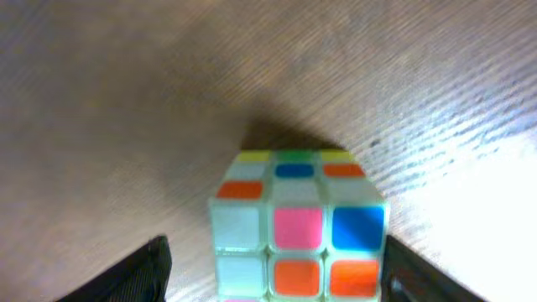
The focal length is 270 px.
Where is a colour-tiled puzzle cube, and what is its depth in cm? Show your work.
Pixel: (299, 208)
Opposite edges: (212, 226), (386, 224)
Size in the image = sqrt((386 - 212)^2 + (226 - 224)^2) = 174 px
True size: about 5.4 cm
Distance from the camera = focal length * true size / size in the image = 270 * 5.4 / 174 = 8.4 cm
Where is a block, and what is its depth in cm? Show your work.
Pixel: (241, 268)
Opposite edges: (216, 275), (265, 275)
Size in the image = 265 - 216 = 49 px
True size: about 1.6 cm
Distance from the camera = focal length * true size / size in the image = 270 * 1.6 / 49 = 8.8 cm
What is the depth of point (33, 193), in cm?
15.8
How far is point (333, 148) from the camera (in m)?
0.134
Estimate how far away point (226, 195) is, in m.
0.089
